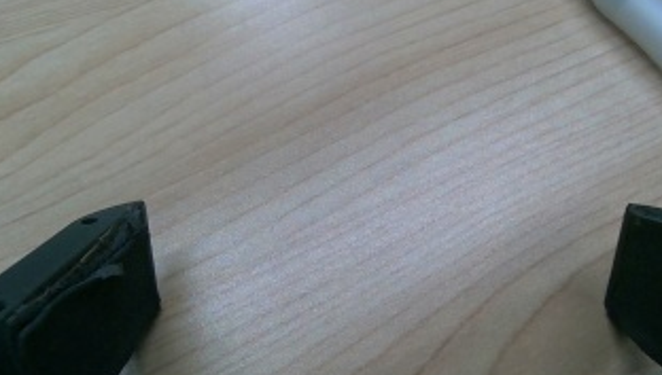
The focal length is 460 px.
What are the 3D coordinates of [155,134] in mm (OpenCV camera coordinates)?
(-44, -13, 116)

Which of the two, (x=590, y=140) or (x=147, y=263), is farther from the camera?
(x=590, y=140)

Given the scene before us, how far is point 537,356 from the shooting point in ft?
0.30

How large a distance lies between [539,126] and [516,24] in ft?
0.11

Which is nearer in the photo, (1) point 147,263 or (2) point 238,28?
(1) point 147,263

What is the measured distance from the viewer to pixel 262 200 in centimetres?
10.8

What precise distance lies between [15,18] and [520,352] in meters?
0.16

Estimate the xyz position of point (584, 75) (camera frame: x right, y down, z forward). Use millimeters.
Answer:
(67, -30, 123)

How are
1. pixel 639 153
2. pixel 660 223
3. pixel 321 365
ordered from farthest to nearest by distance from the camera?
pixel 639 153 → pixel 321 365 → pixel 660 223

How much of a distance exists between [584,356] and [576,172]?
43 millimetres

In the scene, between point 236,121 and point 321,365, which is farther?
point 236,121

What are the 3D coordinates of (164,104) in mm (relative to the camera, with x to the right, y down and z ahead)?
(-43, -21, 120)

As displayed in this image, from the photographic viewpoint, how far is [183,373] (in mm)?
91

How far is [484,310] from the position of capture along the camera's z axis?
9.6 cm

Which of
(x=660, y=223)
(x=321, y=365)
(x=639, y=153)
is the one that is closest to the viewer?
(x=660, y=223)

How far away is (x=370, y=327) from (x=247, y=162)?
49 mm

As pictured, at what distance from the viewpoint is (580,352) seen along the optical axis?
92 millimetres

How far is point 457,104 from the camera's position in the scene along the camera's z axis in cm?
11.9

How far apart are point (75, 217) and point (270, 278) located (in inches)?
1.91

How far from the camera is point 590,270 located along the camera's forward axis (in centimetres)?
9.9

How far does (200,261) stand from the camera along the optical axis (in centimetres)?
10.1

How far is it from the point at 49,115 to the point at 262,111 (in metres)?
0.06

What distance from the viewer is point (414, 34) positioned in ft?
0.43
